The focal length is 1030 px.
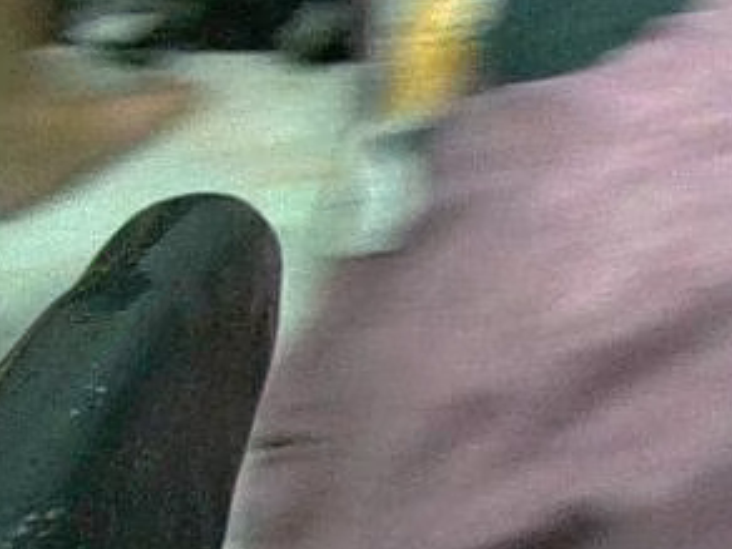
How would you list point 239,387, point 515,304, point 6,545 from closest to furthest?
point 6,545 < point 239,387 < point 515,304

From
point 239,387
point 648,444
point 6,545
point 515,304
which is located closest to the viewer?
point 6,545

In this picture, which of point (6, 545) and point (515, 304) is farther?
point (515, 304)

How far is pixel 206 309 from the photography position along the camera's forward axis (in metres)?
0.08

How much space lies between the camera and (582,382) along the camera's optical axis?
233 mm

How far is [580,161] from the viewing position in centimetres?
27.9

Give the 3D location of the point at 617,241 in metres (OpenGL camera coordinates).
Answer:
(0.062, 0.008, -0.246)

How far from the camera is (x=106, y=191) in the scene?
98.0 centimetres

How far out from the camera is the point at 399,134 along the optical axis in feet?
1.37

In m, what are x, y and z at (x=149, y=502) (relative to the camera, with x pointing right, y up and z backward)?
(-0.014, -0.015, -0.074)

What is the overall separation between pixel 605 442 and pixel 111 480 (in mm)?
174

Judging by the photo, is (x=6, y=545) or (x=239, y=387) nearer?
(x=6, y=545)

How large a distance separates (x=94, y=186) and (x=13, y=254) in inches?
3.62

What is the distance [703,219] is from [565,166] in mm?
54

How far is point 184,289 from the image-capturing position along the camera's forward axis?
80 millimetres

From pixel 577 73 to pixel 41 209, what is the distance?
2.468ft

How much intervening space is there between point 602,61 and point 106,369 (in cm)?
26.9

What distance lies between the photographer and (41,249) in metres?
0.95

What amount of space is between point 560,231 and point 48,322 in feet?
0.65

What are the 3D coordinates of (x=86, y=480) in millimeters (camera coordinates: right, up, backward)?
(-16, -12, -65)

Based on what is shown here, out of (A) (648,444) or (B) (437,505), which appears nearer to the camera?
(A) (648,444)

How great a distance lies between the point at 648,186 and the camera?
0.26 metres

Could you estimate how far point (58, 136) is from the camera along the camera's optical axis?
93.9 cm
